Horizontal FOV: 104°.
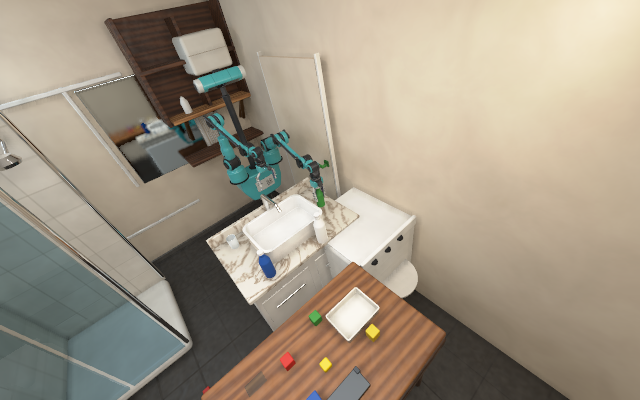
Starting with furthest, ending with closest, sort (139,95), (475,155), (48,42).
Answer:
(139,95)
(48,42)
(475,155)

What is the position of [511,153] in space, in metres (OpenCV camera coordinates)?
(0.816, -0.198, 1.065)

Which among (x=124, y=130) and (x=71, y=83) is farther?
(x=124, y=130)

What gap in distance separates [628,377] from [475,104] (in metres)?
1.491

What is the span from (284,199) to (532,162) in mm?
1560

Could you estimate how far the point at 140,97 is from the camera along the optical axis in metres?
2.332

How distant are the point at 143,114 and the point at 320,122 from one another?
5.888 ft

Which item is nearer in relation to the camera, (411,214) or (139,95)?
(411,214)

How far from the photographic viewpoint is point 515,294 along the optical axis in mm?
1432

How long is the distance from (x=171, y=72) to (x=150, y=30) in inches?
13.27

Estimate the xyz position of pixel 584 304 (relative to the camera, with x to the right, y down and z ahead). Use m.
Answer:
(1.233, 0.487, 1.165)

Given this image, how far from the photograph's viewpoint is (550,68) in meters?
0.840

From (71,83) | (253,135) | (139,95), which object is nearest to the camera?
(71,83)

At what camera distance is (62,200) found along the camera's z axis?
6.229 ft

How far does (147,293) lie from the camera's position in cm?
256.4

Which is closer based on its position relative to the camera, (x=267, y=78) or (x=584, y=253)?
(x=584, y=253)

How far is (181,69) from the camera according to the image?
2.419 meters

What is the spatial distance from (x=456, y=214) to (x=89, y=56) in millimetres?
2998

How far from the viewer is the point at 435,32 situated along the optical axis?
41.08 inches

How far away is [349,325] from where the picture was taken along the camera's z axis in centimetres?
124.9

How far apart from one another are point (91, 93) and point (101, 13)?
62.5cm

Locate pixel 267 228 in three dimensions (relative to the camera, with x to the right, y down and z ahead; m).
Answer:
(-0.391, 0.212, 1.862)

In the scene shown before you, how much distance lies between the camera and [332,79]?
164.3 cm
